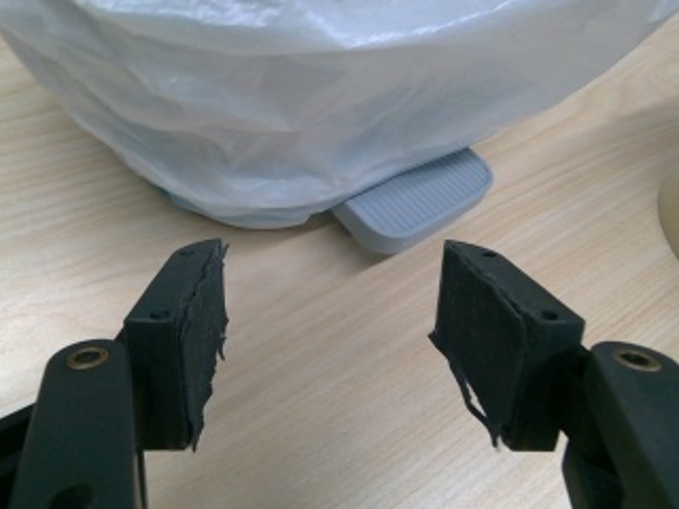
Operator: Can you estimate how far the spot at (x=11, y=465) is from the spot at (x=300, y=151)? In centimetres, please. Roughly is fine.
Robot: approx. 10 centimetres
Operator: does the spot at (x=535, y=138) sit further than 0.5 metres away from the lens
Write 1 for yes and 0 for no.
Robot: 0
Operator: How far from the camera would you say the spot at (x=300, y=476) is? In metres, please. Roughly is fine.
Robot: approx. 0.14 metres
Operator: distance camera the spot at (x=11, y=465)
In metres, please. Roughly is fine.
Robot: approx. 0.06 metres
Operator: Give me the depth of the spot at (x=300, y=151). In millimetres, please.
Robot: approx. 134 millimetres
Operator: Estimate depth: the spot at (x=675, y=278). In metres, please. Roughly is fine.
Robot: approx. 0.23 metres
